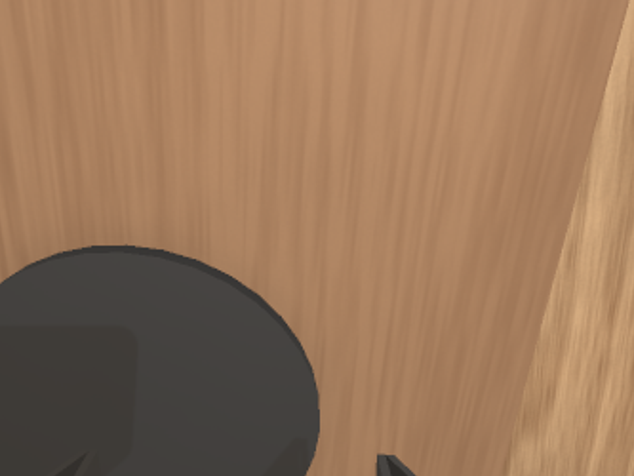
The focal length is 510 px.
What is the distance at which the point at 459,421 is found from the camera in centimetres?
13.9

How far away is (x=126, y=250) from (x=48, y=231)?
0.063 ft

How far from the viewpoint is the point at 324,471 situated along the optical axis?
0.14 metres

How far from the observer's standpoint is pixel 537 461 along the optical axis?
0.484 feet

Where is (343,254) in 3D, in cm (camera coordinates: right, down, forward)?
(0.6, 0.4, 11.8)

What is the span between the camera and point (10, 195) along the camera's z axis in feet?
0.36

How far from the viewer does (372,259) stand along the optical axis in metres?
0.12

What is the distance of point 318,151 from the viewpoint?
108 millimetres

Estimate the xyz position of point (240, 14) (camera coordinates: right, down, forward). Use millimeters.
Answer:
(-15, -44, 96)

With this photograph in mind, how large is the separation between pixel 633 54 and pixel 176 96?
92 mm

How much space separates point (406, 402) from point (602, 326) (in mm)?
51

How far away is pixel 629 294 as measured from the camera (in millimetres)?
127

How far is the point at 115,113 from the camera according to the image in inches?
4.05

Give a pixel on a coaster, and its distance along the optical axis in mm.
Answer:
(139,391), 127 mm
